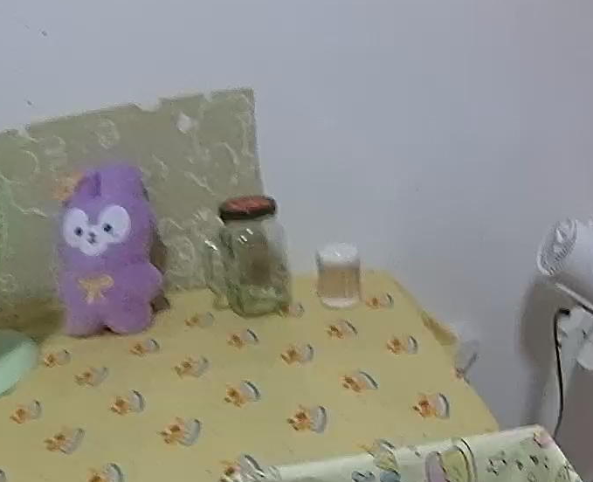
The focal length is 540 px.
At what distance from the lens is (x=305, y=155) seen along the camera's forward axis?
0.753 meters

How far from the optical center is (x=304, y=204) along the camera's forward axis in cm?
77.3

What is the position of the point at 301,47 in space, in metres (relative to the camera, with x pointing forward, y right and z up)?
(0.708, 0.012, 0.267)

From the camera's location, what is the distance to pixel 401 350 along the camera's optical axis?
0.573 metres

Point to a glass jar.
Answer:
[255, 255]

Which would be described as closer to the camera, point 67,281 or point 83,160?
point 67,281

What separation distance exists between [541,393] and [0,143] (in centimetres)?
103.5

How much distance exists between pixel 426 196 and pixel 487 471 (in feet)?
1.825

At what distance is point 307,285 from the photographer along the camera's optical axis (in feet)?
2.499

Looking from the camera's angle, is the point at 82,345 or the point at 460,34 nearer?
the point at 82,345

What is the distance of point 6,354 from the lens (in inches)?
23.01

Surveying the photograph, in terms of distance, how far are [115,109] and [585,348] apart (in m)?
0.761

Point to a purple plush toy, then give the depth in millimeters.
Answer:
[106,252], 639 millimeters

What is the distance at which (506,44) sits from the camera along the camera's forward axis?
748 mm

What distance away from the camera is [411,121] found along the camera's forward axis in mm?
762

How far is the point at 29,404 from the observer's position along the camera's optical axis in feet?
1.680

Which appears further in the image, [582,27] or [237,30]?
[582,27]

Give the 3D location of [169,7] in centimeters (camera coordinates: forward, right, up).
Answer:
(66.1, -15.7, 32.0)

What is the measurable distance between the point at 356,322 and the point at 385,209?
218 mm

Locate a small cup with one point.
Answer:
(338, 276)
